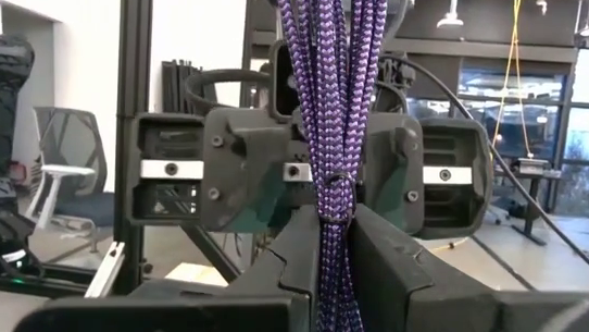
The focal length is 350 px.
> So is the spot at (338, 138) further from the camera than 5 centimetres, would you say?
yep
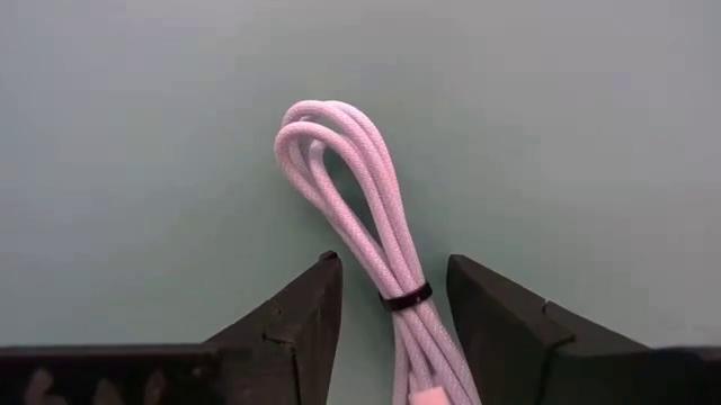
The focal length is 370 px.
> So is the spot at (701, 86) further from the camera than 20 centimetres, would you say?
nope
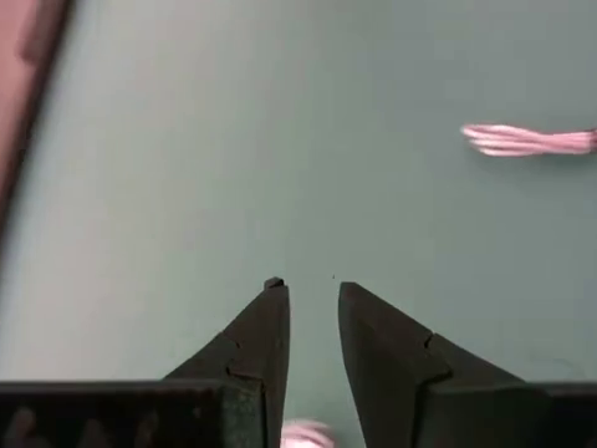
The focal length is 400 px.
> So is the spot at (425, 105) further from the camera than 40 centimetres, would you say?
nope
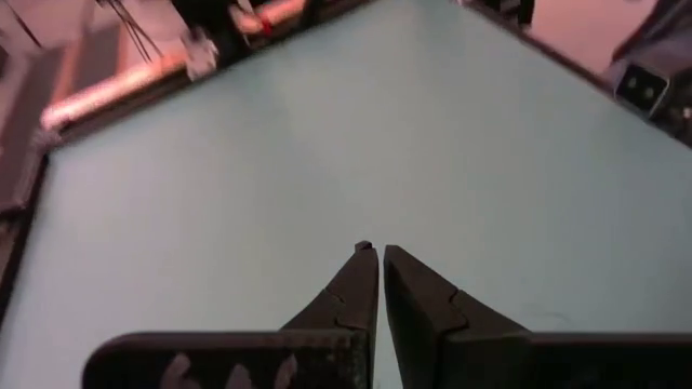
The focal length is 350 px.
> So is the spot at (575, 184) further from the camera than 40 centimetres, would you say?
nope
